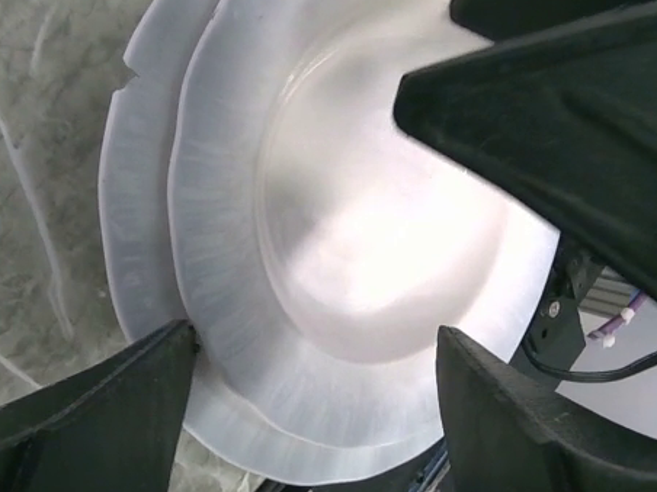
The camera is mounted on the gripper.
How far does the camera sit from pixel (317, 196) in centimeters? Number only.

20.5

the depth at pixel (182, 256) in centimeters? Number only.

14.4

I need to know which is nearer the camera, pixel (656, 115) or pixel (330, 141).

pixel (656, 115)

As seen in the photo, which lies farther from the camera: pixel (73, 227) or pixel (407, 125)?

pixel (73, 227)

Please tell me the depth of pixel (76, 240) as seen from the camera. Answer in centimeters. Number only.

17.0

